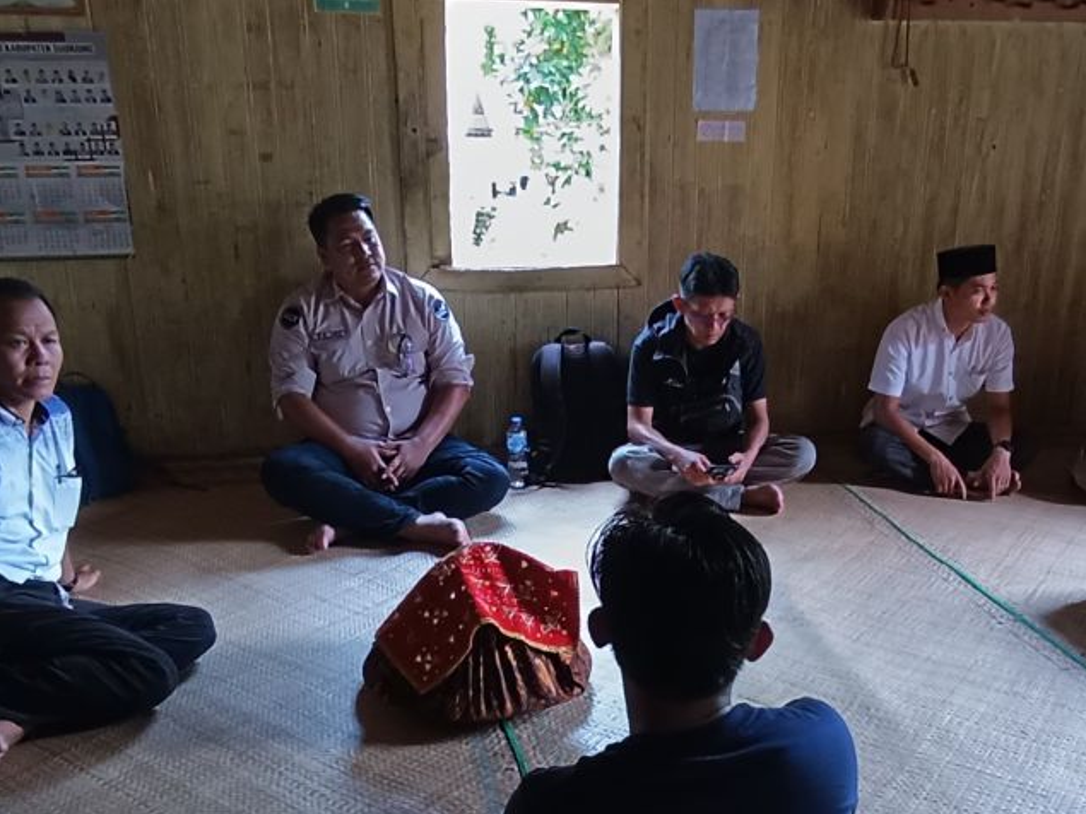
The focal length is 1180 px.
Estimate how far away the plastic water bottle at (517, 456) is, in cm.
393.2
